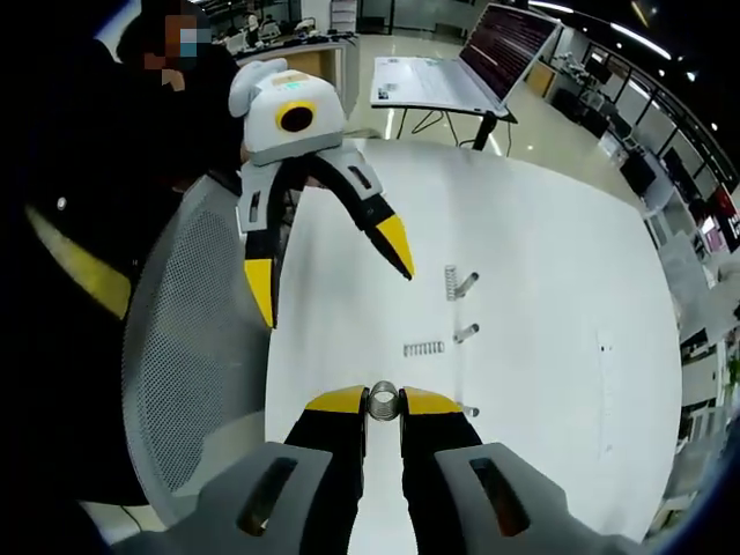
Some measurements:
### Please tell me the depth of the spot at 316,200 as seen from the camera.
41.3 centimeters

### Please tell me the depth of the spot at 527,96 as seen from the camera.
271.5 centimeters

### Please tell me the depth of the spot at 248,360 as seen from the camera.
31.3 centimeters

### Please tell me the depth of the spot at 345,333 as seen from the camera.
32.1 centimeters

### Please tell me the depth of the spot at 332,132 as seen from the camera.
15.9 centimeters

